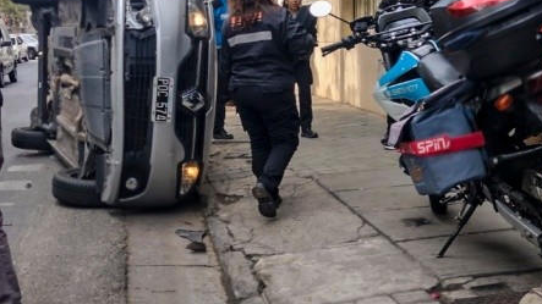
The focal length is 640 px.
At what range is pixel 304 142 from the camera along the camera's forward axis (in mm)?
7396

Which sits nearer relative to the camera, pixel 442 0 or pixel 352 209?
pixel 442 0

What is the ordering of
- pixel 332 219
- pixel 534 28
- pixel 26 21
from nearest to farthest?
pixel 534 28
pixel 332 219
pixel 26 21

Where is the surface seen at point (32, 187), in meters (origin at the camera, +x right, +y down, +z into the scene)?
(-2.22, 0.33, 6.00)

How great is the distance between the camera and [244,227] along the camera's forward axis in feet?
14.6

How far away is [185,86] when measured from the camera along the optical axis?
4.57m

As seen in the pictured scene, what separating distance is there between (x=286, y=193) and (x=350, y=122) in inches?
152

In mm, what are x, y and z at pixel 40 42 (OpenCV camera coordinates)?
(-2462, -1181, 6815)

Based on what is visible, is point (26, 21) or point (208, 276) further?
point (26, 21)

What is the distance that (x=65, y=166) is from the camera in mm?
6611

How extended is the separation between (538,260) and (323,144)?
3.87 meters

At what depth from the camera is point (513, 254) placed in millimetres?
3566

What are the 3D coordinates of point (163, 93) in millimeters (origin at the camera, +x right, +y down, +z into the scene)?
(-755, -413, 4468)

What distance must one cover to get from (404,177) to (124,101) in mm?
2416

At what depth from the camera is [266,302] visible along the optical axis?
3251 mm

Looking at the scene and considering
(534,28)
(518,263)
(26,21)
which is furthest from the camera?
(26,21)

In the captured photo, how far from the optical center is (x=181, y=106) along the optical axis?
4.56 metres

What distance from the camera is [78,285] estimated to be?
3671mm

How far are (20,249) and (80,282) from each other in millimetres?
817

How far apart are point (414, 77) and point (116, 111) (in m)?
2.14

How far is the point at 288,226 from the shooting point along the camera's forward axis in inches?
171

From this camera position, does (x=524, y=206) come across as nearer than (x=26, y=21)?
Yes

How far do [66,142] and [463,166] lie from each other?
4418 millimetres
